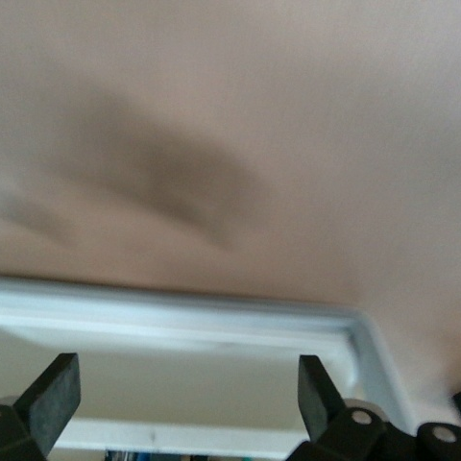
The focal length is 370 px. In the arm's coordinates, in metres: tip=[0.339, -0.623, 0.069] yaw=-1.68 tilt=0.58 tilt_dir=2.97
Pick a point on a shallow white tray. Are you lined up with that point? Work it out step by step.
Shallow white tray: at (152, 313)
Going straight down, the gripper lands at: (199, 255)
Offset right in the image ≈ -0.031 m
Offset up in the image ≈ -0.035 m
Image right, in the arm's axes = (cos(yaw), sin(yaw)) = (cos(-1.68), sin(-1.68)) = (-0.109, -0.994)
Image up, in the arm's axes = (-sin(yaw), cos(yaw)) = (0.994, -0.109)
Move = offset right × image right + offset up × image up = -0.031 × (-0.109, -0.994) + (-0.035) × (0.994, -0.109) = (-0.031, 0.035) m
New position = tip + move = (0.339, -0.623) + (-0.031, 0.035) = (0.308, -0.588) m
Length of the move = √((-0.031)² + 0.035²) = 0.047 m
Lined up (within 0.02 m)? 0.047 ≥ 0.02, so no
